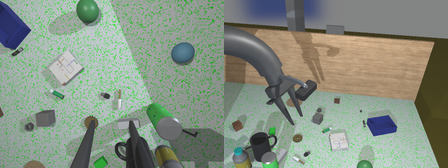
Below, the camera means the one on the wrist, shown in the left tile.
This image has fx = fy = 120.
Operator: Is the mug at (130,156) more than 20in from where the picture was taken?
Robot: No
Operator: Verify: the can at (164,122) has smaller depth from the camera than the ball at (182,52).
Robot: Yes
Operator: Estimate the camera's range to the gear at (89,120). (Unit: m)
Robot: 0.417m
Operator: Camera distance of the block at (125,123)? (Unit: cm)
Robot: 39.0cm
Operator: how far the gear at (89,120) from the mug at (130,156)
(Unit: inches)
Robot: 6.6in
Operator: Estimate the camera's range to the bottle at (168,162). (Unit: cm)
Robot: 33.1cm
